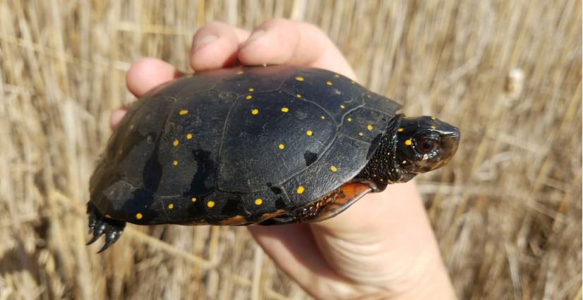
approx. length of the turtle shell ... 10.7 cm.
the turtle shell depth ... 19.0 cm.
